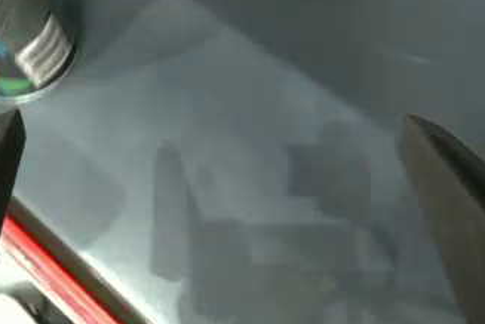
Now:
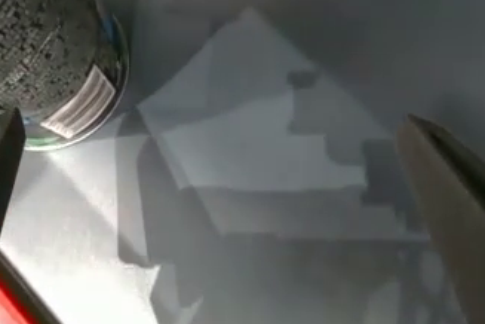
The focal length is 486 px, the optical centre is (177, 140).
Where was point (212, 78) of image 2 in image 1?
[145, 36]
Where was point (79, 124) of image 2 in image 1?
[44, 69]
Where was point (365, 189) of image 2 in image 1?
[265, 100]
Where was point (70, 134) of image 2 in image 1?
[38, 80]
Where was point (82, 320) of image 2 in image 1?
[56, 221]
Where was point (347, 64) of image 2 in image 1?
[245, 16]
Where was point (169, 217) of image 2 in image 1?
[119, 138]
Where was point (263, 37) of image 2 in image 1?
[181, 5]
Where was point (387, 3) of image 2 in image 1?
out of view
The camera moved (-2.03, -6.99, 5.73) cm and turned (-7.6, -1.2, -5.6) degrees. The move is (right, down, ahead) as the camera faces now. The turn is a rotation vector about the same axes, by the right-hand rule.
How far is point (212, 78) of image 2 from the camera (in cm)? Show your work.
In image 1: (145, 36)
Lens distortion: small
Corrected for the turn = (145, 36) rotated by (7.6, 1.2, 5.6) degrees = (168, -36)
Parallax in y = -36 − 78 = -114 px
Pixels from centre = -36 − 140 = -176 px
Depth = (focal length × move down − pixels from centre × move ahead) ÷ parallax = (486 × (-6.99) − (-176) × 5.73) ÷ (-114) = (-3397.14 − (-1008.48)) ÷ (-114) = -2388.66 ÷ (-114) = 21.0 cm
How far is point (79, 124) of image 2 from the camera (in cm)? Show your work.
In image 1: (44, 69)
Lens distortion: small
Corrected for the turn = (44, 69) rotated by (7.6, 1.2, 5.6) degrees = (62, -11)
Parallax in y = -11 − 124 = -135 px
Pixels from centre = -11 − 140 = -151 px
Depth = (focal length × move down − pixels from centre × move ahead) ÷ parallax = (486 × (-6.99) − (-151) × 5.73) ÷ (-135) = (-3397.14 − (-865.23)) ÷ (-135) = -2531.91 ÷ (-135) = 18.8 cm
